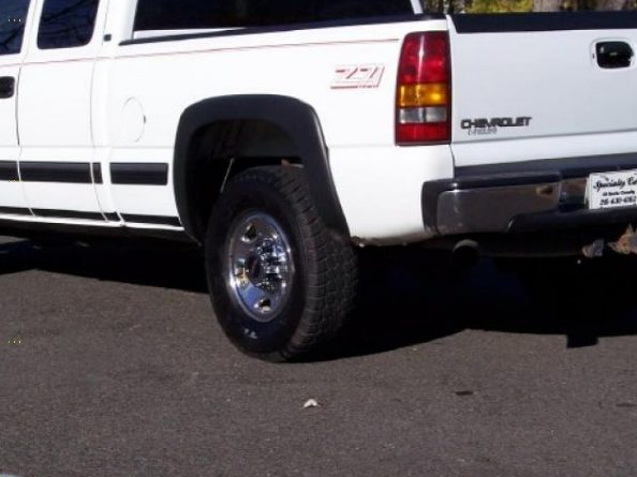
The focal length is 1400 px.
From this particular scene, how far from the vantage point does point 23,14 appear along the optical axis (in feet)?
26.8

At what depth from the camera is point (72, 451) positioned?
5.47 metres

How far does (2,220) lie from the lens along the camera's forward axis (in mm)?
8434

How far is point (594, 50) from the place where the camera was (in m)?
6.18

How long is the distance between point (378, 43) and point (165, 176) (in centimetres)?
160

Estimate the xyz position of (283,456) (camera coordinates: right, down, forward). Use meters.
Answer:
(-0.13, 0.83, 5.37)

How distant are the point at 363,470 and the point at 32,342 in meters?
2.85

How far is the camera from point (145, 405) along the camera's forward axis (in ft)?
20.1

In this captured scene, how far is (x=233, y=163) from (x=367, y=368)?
1269mm

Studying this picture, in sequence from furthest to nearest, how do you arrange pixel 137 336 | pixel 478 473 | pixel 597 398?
pixel 137 336 > pixel 597 398 > pixel 478 473

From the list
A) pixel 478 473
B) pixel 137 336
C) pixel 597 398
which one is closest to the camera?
pixel 478 473

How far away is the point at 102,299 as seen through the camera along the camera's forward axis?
28.2 ft

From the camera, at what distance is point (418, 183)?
5.80 metres

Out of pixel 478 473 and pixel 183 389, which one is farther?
pixel 183 389

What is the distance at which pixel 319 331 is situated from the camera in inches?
254

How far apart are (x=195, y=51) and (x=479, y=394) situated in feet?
6.89

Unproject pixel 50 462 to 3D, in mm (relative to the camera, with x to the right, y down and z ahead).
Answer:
(-1014, 849, 5330)

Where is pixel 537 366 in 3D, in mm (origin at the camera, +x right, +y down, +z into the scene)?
(1049, 610, 6731)

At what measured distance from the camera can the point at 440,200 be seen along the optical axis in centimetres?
575

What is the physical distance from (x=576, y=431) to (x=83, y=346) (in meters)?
2.83

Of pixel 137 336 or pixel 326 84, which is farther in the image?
pixel 137 336

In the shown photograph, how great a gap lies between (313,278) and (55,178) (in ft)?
6.61

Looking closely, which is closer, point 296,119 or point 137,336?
point 296,119
